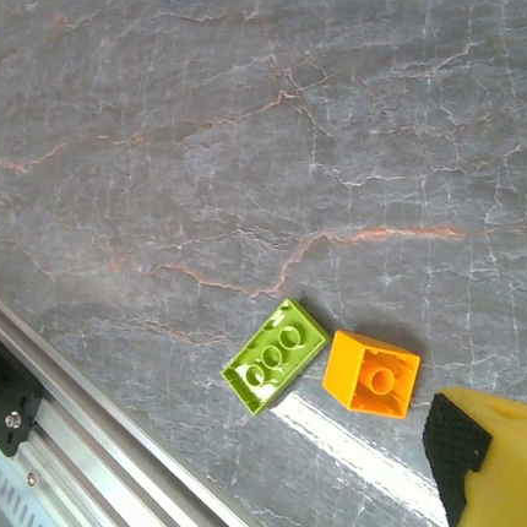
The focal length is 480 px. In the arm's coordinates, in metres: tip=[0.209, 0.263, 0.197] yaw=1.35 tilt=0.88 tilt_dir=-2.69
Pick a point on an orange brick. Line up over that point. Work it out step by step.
Orange brick: pixel (369, 373)
Spot straight below the gripper: (427, 355)
Gap right in the image ≈ -0.022 m
Gap up in the image ≈ -0.007 m
Image right, in the arm's axes = (cos(yaw), sin(yaw)) = (cos(1.35), sin(1.35)) = (0.219, 0.976)
Image up, in the arm's axes = (-sin(yaw), cos(yaw)) = (-0.976, 0.219)
Move = gap right × image right + gap up × image up = -0.022 × (0.219, 0.976) + (-0.007) × (-0.976, 0.219) = (0.002, -0.023) m
Target = tip + move = (0.209, 0.263) + (0.002, -0.023) = (0.211, 0.240) m
Length of the move = √(0.002² + (-0.023)²) = 0.023 m
Already lined up (within 0.02 m)? 0.023 ≥ 0.02, so no
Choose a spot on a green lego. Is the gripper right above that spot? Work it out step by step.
Green lego: pixel (291, 337)
Spot straight below the gripper: (427, 355)
Gap right in the image ≈ -0.068 m
Gap up in the image ≈ 0.008 m
Image right, in the arm's axes = (cos(yaw), sin(yaw)) = (cos(1.35), sin(1.35)) = (0.219, 0.976)
Image up, in the arm's axes = (-sin(yaw), cos(yaw)) = (-0.976, 0.219)
Move = gap right × image right + gap up × image up = -0.068 × (0.219, 0.976) + 0.008 × (-0.976, 0.219) = (-0.023, -0.065) m
Target = tip + move = (0.209, 0.263) + (-0.023, -0.065) = (0.186, 0.198) m
Length of the move = √((-0.023)² + (-0.065)²) = 0.069 m
Lined up (within 0.02 m)? 0.069 ≥ 0.02, so no
